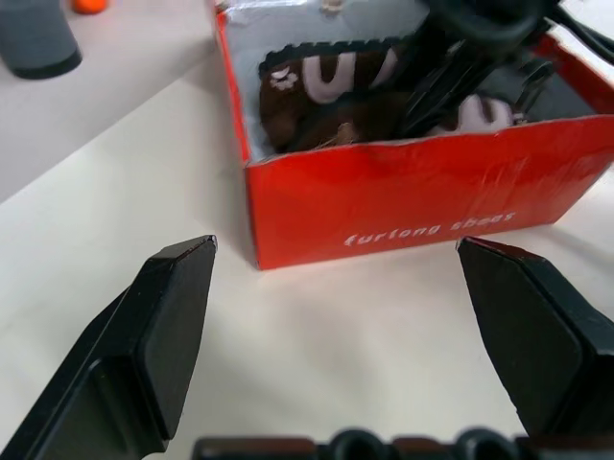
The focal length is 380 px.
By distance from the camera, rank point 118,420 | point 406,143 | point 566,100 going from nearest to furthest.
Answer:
1. point 118,420
2. point 406,143
3. point 566,100

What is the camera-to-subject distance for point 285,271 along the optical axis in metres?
0.188

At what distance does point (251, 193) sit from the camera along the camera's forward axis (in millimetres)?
160

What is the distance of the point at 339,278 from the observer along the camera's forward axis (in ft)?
0.612

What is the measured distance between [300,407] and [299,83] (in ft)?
0.577

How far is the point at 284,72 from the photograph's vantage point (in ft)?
0.746

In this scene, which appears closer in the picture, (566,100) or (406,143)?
(406,143)

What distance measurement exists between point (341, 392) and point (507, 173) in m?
0.128

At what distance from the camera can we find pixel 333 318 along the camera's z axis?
173 millimetres

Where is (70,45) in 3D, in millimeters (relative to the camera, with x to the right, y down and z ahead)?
(-207, -164, 328)

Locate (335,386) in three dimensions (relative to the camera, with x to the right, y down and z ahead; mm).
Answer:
(12, 63, 152)

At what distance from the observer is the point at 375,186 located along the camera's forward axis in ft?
0.554

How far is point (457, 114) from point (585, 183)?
0.078m

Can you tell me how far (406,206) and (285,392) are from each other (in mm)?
101

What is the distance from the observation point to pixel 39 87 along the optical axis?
317mm

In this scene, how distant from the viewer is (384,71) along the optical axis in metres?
0.223

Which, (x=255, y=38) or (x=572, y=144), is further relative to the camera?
(x=255, y=38)

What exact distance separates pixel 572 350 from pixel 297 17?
0.816ft

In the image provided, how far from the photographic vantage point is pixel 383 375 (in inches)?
6.10

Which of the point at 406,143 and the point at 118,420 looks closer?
the point at 118,420

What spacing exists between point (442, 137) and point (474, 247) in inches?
2.90

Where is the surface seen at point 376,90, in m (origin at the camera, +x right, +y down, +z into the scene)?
(0.039, -0.078, 0.209)

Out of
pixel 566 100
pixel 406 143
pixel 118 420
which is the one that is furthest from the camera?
pixel 566 100
